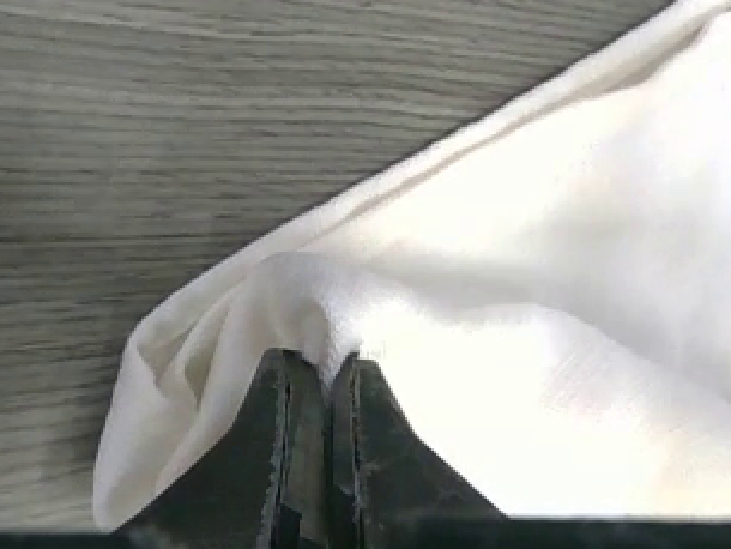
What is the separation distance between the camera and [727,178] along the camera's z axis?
0.239 meters

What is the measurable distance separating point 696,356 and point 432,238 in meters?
0.101

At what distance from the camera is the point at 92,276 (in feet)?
0.477

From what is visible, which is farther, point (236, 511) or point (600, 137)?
point (600, 137)

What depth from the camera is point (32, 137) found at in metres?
0.133

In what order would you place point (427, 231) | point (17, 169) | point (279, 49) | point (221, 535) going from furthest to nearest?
point (427, 231), point (279, 49), point (17, 169), point (221, 535)

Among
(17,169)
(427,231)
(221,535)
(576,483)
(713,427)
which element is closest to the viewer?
(221,535)

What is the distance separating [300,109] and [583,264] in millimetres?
85

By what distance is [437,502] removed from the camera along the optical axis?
3.45 inches

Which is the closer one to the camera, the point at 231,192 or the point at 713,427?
the point at 231,192

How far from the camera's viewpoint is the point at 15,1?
126 mm

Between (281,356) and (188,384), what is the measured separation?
0.021 meters

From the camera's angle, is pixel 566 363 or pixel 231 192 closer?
pixel 231 192

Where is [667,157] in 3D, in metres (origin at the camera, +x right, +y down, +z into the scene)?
(0.071, -0.028, 0.222)

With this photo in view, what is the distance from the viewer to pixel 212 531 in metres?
0.079

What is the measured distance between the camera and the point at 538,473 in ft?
0.650

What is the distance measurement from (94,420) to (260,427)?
0.182 feet

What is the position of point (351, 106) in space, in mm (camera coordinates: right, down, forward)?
(-3, -30, 166)

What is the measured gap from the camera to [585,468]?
0.204 meters

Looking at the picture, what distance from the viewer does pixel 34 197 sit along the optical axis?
136 mm

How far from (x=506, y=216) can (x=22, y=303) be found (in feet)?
0.327

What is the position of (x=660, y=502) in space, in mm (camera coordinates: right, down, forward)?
(68, 52, 218)

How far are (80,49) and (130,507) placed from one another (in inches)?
2.93
